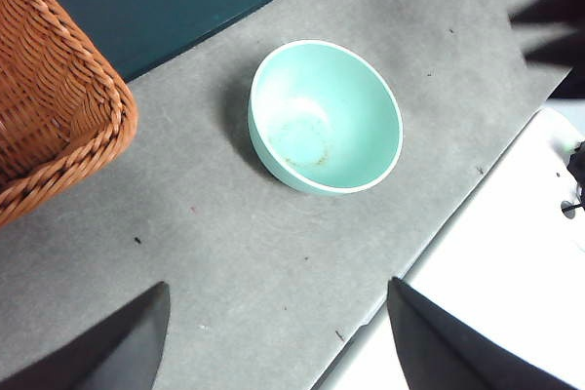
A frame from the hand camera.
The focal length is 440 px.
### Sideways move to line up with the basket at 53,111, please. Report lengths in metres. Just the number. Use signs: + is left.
0.149

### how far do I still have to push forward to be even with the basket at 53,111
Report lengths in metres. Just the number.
0.184

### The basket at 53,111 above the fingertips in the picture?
yes

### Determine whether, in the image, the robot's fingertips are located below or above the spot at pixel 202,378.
above

